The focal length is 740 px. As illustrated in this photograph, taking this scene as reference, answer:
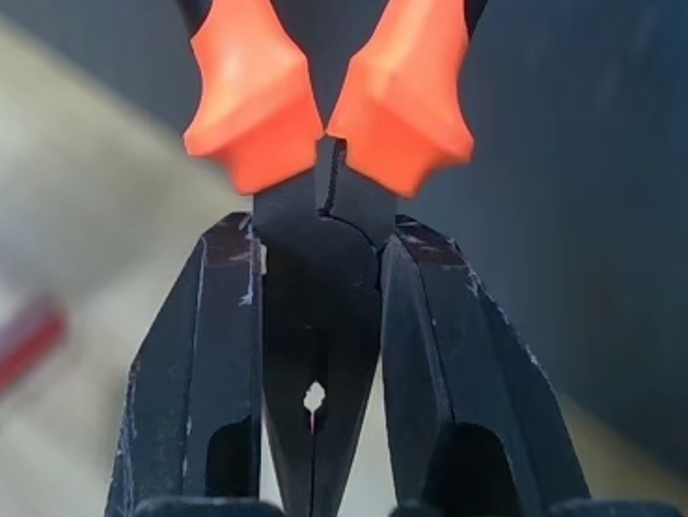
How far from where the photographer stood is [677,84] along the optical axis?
0.225m

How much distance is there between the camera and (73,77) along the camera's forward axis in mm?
415

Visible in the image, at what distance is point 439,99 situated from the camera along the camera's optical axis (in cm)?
10.5

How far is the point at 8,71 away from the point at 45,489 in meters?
0.247

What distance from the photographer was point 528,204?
0.947ft

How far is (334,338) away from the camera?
0.120 m

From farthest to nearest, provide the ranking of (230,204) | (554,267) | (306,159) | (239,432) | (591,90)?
(230,204) > (554,267) > (591,90) > (306,159) > (239,432)

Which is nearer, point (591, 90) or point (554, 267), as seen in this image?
point (591, 90)

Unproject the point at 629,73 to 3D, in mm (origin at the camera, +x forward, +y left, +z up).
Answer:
(230, -85, 56)

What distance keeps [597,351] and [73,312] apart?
0.749 ft

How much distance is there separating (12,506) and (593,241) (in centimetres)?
24.3

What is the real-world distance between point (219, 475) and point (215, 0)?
2.39 inches

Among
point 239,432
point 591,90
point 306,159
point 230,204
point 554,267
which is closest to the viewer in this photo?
point 239,432

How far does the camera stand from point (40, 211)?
1.177 ft

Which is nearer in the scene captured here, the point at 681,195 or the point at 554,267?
the point at 681,195

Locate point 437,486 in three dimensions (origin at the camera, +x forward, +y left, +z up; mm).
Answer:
(90, -10, -26)

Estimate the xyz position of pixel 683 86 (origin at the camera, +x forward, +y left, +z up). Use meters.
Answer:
(0.224, -0.098, 0.050)

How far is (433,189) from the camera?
0.311 meters

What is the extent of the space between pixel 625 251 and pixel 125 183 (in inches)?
9.47

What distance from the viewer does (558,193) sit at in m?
0.277

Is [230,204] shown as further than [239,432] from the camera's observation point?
Yes

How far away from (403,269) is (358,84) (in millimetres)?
27

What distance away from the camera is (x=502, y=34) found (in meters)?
0.244
